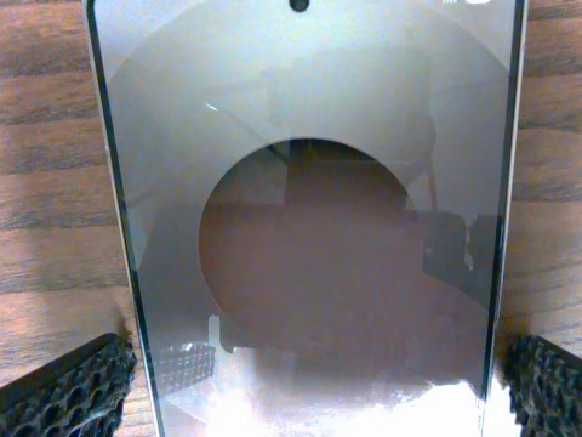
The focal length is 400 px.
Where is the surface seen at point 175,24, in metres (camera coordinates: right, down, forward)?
(-0.022, -0.037, 0.078)

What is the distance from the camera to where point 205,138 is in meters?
0.08

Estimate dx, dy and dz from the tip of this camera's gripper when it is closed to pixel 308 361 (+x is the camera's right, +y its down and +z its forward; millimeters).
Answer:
(-3, 1, 2)

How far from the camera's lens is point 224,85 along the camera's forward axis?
0.264ft

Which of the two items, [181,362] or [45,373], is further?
[181,362]

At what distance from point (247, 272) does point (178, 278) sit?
1.6 cm

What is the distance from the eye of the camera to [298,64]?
78 mm

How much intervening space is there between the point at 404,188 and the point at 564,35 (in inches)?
1.70

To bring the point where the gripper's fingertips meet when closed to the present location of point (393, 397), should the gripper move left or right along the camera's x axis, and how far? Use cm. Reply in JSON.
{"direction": "right", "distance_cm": 1.9}

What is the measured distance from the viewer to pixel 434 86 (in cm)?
7.7

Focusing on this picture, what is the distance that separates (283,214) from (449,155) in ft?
0.12

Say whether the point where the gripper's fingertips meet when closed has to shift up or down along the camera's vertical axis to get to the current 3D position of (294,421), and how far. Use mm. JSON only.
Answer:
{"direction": "down", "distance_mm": 19}

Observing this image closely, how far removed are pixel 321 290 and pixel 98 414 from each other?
0.183 ft

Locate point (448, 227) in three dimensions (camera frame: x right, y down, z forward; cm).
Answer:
(3.5, 0.2, 8.4)

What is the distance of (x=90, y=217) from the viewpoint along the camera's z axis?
92mm

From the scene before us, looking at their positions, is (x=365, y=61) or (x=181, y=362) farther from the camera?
(x=181, y=362)

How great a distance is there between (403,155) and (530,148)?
27mm

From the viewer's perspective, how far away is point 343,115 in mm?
80

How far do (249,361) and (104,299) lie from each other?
3.7 cm

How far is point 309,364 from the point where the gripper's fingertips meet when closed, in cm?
0.4

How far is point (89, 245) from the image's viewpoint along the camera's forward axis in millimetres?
94

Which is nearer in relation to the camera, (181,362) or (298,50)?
(298,50)

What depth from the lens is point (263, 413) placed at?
101 mm

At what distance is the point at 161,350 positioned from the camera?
99 millimetres

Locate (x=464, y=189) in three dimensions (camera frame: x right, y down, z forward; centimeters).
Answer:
(3.7, -0.6, 8.2)
